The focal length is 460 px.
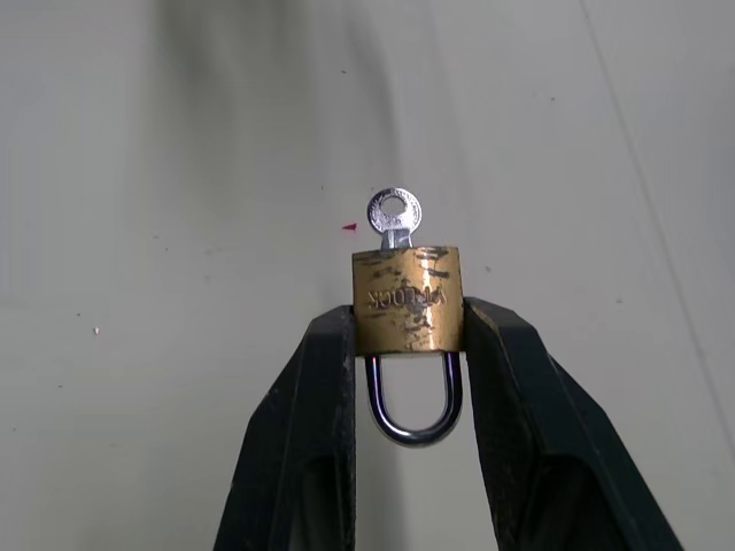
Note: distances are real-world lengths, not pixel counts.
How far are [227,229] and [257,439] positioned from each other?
0.375ft

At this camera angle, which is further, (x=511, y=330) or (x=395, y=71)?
(x=395, y=71)

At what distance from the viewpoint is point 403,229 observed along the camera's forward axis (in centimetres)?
10.2

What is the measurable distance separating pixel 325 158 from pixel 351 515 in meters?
0.153

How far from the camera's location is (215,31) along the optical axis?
199 mm

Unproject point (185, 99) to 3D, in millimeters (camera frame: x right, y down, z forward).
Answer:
(-72, -72, 180)

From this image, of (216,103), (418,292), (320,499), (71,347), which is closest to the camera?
(320,499)

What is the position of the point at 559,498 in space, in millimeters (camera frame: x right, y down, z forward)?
(27, 31, 61)

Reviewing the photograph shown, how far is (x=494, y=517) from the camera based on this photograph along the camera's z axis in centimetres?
7.6

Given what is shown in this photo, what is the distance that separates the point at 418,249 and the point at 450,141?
15.3 cm

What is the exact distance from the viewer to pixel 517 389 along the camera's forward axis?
0.067 m

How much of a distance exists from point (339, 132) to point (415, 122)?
1.74 inches

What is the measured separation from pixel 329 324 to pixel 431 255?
0.087 ft

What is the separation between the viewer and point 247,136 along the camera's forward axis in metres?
0.185

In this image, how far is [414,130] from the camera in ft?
0.733

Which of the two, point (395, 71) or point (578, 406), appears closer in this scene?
point (578, 406)

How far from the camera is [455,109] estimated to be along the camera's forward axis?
0.789 feet

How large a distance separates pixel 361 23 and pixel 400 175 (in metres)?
0.095

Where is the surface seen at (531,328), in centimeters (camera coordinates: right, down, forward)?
(2.9, 0.9, 7.7)

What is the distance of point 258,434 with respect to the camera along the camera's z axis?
0.065 metres

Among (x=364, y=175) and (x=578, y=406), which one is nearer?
(x=578, y=406)

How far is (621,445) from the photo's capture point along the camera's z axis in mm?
61

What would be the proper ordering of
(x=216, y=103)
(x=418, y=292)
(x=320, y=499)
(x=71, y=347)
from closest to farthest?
(x=320, y=499)
(x=418, y=292)
(x=71, y=347)
(x=216, y=103)
